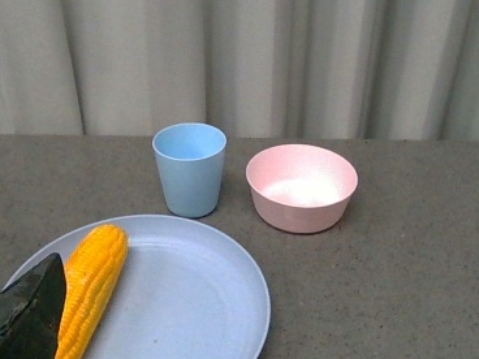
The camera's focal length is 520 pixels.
* **L/R of the corn at (93, 267) w.r.t. gripper:** Left.
* **the plate at (182, 329) L-R distance from jaws:** Left: 0.044 metres.
* **the plate at (182, 329) height off gripper centerline, wrist view:** Down: 0.273 metres.
* **depth reading for the plate at (182, 329):** 0.428 metres.
* **Tool tip up/down in camera frame to the corn at (93, 267):** Down.
